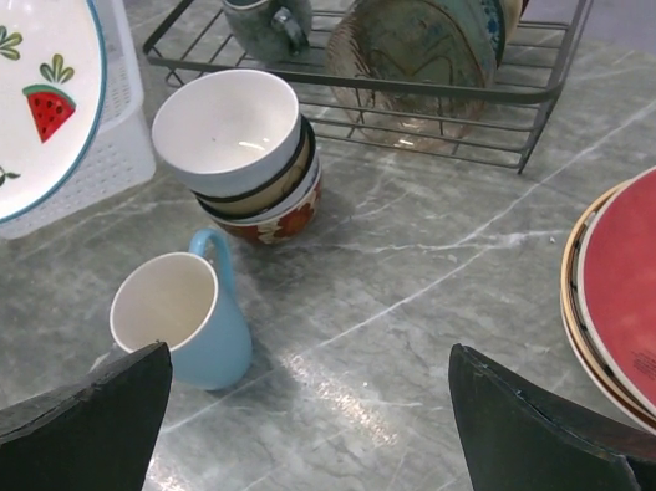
**Question:** To extend this photo's scene beyond the gripper, continuing away from the mug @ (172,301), should I add canvas on the right or left edge?
**Answer:** Right

**Question:** After a vertical cut through the gripper's center, which piece, left or right, should I keep to get rid of the mug?
**Answer:** Right

